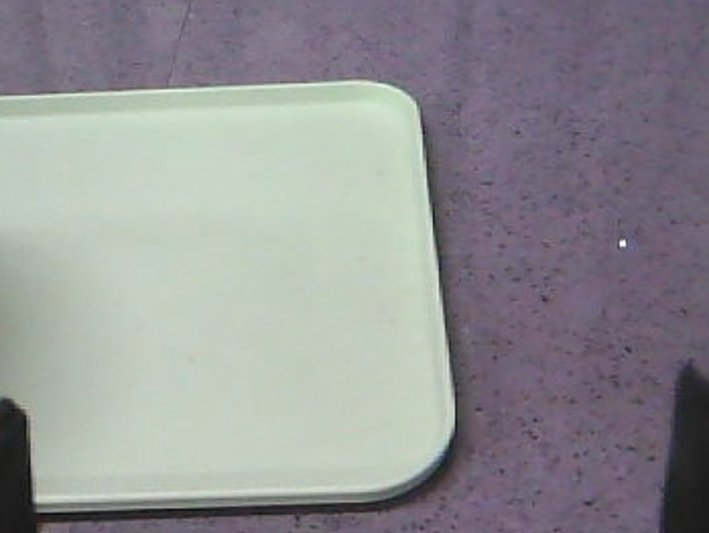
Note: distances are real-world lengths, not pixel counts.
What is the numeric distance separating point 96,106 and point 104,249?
0.118 m

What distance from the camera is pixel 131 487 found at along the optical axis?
1.151ft

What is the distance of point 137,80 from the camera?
0.564 meters

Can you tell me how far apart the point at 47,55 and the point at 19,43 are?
28 mm

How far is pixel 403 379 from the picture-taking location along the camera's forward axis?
0.385 metres

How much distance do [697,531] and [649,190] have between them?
0.381 m

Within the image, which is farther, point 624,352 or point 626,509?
point 624,352

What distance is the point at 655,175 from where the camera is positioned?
479mm

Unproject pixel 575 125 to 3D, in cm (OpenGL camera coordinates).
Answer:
(11.4, 7.3, -51.5)

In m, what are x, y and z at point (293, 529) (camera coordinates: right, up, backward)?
(-0.020, -0.087, -0.340)

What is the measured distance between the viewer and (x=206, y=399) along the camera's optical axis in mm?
380

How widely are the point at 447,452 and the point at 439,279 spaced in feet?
0.297

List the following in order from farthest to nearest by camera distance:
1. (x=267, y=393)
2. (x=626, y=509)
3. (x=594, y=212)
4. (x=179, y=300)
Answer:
(x=594, y=212) → (x=179, y=300) → (x=267, y=393) → (x=626, y=509)

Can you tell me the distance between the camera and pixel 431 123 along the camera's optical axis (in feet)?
1.708

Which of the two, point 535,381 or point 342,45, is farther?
point 342,45

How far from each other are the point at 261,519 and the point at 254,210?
6.46 inches

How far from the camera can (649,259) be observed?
435mm

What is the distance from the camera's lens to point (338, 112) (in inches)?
20.68

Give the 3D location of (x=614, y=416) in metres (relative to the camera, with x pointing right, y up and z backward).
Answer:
(0.094, -0.054, -0.372)

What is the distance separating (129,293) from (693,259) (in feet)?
0.789

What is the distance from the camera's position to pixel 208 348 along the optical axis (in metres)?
0.400

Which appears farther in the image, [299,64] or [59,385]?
[299,64]

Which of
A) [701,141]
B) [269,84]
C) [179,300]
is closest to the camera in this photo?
[179,300]
